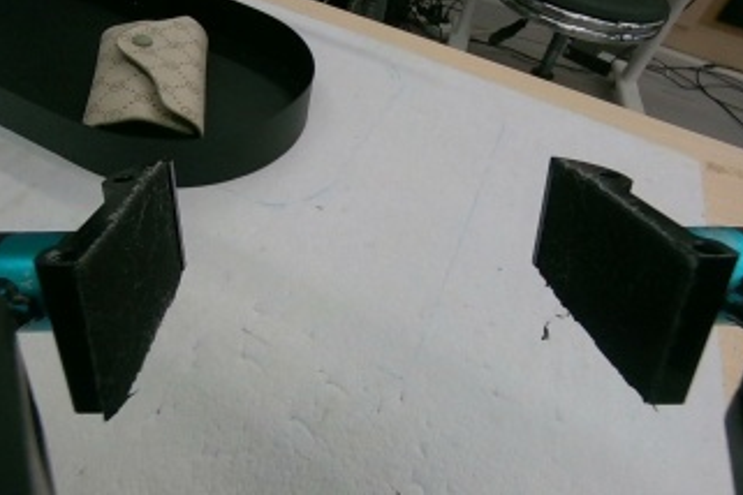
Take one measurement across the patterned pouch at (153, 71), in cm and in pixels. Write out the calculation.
Real size ≈ 5.6 cm
Edge pixels: (99, 66), (204, 77)
Apparent size = √((204 − 99)² + (77 − 66)²) = 106 px
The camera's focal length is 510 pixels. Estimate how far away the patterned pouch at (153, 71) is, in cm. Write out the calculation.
Distance from the camera = focal length × real size ÷ apparent size = 510 × 5.6 ÷ 106 = 26.9 cm
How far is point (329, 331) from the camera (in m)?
0.20
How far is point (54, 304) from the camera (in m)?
0.07
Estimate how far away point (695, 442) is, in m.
0.19
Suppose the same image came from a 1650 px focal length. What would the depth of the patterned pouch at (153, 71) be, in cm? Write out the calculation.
Distance from the camera = focal length × real size ÷ apparent size = 1650 × 5.6 ÷ 106 = 87.2 cm
